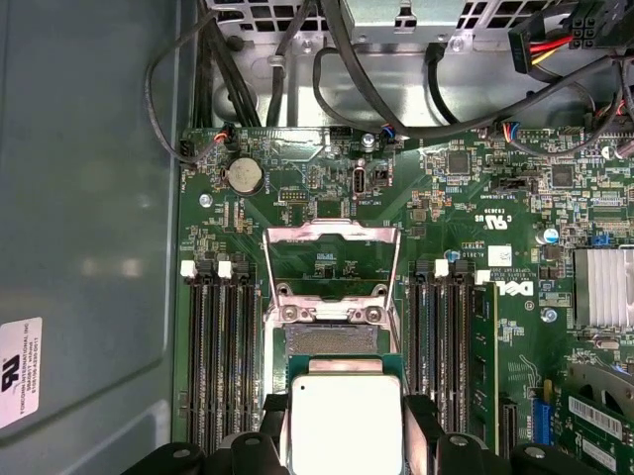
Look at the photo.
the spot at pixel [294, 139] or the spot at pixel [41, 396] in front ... The spot at pixel [41, 396].
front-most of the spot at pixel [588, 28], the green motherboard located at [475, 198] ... The spot at pixel [588, 28].
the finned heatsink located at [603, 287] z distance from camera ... 20.7 centimetres.
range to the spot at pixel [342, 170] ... 22.8 centimetres.
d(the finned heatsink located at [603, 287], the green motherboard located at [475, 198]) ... 8.1 centimetres.
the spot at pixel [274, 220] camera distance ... 22.8 centimetres.
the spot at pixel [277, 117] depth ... 24.7 centimetres.
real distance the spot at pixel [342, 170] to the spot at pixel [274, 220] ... 4.9 centimetres.
